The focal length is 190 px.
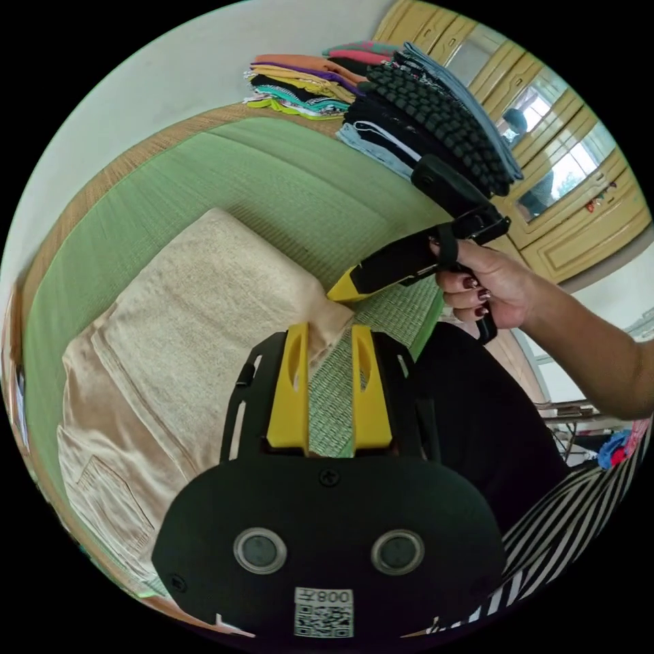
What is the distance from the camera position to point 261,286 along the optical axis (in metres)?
0.176

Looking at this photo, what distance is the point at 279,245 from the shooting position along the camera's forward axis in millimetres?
205

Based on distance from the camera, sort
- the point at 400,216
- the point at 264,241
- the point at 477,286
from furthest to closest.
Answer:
the point at 400,216
the point at 264,241
the point at 477,286

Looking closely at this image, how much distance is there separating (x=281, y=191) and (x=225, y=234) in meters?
0.122

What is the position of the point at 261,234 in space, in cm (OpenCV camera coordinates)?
(-8.2, -11.9, 20.4)

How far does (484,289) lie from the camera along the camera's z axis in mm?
131

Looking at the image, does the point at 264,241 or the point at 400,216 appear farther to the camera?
the point at 400,216

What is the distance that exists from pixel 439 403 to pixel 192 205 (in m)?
0.418

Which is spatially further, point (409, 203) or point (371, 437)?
point (409, 203)

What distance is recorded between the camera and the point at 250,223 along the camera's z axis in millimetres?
207

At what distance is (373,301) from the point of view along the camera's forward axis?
0.205m

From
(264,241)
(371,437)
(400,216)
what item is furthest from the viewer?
(400,216)

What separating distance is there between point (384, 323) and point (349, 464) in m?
0.169

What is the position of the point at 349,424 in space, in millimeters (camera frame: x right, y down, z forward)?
(19, 88, 173)

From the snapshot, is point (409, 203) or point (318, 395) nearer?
point (318, 395)

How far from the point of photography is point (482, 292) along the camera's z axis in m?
0.132

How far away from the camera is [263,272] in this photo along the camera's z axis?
0.578ft

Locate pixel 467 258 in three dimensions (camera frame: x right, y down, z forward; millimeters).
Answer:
(105, -57, 117)

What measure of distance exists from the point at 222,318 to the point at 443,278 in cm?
20.5

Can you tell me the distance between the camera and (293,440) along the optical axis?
6.2 centimetres

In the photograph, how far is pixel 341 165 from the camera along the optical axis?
276 mm

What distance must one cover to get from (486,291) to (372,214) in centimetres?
20.1

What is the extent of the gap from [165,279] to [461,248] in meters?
0.282
